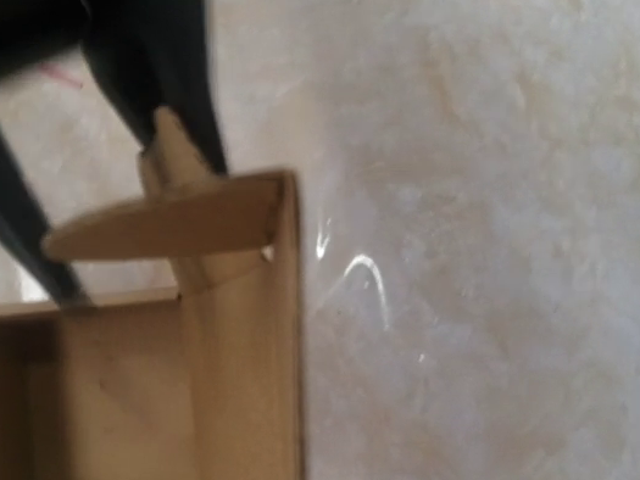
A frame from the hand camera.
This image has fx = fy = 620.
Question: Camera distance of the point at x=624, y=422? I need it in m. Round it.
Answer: 0.30 metres

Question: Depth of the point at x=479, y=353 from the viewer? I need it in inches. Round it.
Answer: 12 inches

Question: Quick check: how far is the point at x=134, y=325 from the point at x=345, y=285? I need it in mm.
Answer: 112 millimetres

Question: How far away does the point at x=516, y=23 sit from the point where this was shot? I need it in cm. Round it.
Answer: 37 centimetres

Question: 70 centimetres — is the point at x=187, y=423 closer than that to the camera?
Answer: yes

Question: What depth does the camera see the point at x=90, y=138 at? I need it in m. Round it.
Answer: 0.35 metres

